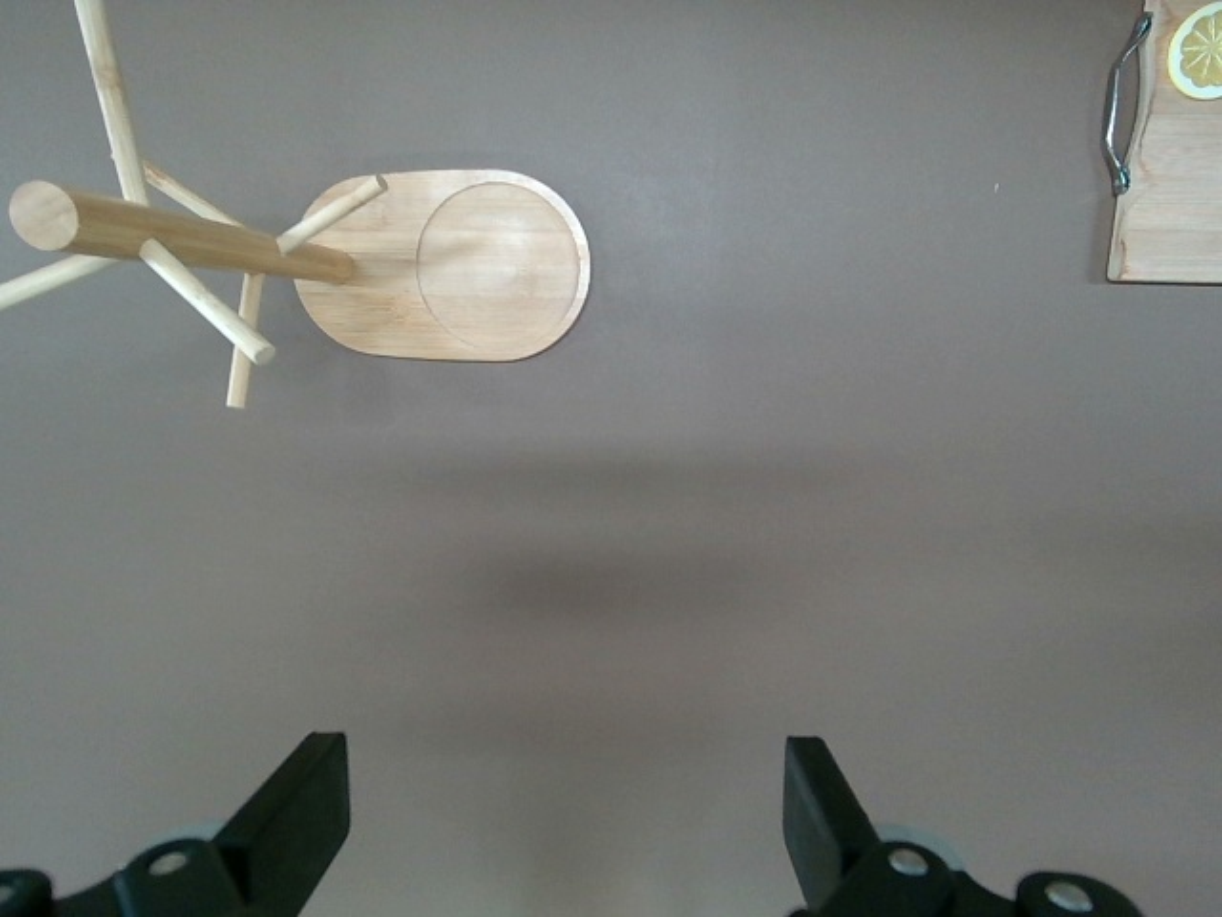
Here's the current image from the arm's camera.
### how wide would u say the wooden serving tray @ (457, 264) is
16.9 cm.

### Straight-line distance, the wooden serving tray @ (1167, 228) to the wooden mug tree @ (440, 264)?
51.7 cm.

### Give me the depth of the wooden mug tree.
53.5 cm.

